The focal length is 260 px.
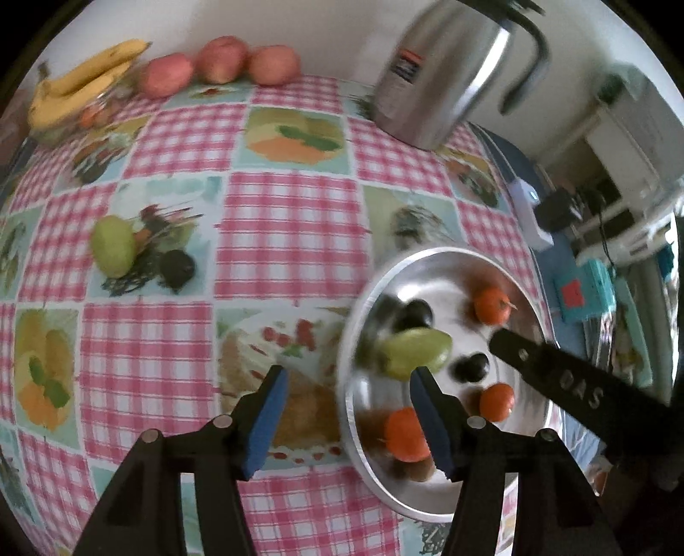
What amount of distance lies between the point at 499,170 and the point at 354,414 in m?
0.432

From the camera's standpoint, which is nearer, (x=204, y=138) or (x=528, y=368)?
(x=528, y=368)

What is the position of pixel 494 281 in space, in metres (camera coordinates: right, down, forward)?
(0.144, -0.019, 0.227)

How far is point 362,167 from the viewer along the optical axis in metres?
0.244

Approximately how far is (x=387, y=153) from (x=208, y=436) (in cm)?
30.3

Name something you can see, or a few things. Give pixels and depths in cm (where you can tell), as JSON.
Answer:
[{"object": "green fruit", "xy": [113, 252]}, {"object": "small dark fruit", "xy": [177, 267], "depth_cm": 14.9}, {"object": "steel bowl", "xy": [432, 252], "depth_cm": 19.7}, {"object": "checked desk", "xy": [290, 223], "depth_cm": 20.2}]

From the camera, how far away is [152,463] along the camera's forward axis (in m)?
0.049

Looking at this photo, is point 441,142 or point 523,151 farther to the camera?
point 523,151

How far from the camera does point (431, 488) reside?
161 millimetres

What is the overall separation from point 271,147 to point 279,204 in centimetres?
7.4

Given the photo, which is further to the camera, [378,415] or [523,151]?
[523,151]

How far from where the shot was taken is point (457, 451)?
0.209 ft

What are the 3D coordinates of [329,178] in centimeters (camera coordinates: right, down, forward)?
(-1.6, -11.4, 22.7)

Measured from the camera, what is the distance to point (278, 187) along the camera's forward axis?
0.209 m

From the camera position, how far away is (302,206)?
0.210 m

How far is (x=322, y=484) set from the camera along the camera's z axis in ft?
0.491

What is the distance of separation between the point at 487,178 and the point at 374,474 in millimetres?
395

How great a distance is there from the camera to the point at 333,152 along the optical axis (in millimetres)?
240
